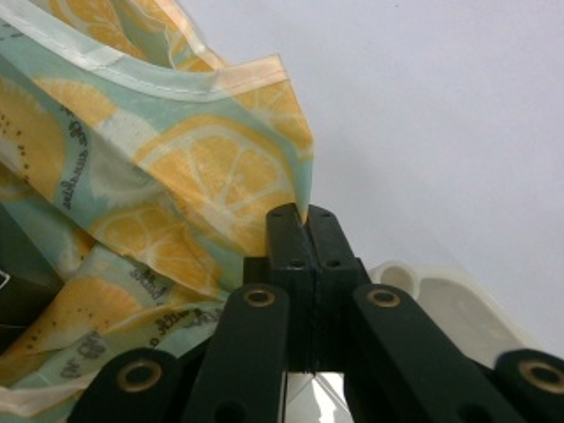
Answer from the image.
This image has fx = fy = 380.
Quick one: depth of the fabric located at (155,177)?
Approx. 10.6 cm.
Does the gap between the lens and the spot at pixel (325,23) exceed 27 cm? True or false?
False.
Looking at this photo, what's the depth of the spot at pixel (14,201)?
Approx. 12.5 cm.
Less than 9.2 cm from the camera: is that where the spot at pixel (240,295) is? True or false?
True.
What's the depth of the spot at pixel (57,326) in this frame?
Approx. 9.8 cm.
